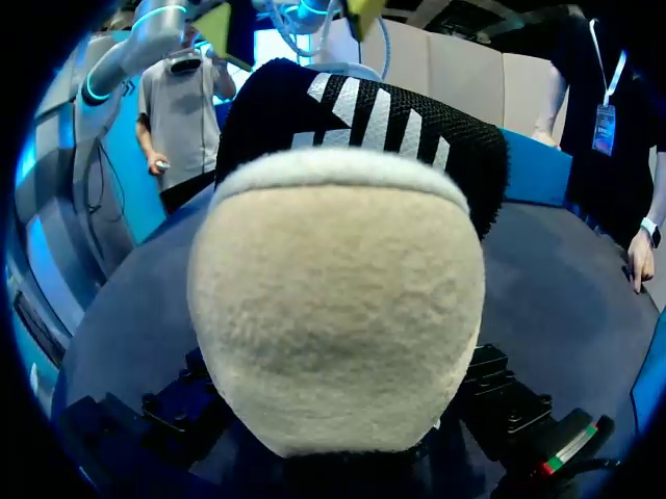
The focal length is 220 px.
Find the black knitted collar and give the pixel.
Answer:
[364,115]

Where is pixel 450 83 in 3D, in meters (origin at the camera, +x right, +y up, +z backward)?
(0.937, 1.576, -1.375)

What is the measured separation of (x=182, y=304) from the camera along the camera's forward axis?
0.162 metres

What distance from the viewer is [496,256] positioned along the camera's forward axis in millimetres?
204

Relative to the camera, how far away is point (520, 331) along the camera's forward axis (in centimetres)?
12.5

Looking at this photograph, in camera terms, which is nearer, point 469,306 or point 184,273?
point 469,306

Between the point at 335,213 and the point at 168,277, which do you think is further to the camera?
the point at 168,277

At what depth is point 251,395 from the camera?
0.140 feet

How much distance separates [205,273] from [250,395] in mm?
32

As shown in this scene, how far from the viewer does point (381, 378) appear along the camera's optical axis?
4.3 cm

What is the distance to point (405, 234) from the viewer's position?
0.041 metres

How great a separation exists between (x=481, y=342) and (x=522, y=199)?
395mm

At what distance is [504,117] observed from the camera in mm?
1489

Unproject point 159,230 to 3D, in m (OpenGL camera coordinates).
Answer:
(-0.360, 0.049, -0.303)

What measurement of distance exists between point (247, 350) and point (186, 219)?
40.8 cm

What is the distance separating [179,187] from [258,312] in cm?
102.7

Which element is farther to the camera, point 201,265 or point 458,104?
point 458,104

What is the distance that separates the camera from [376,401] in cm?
4.4
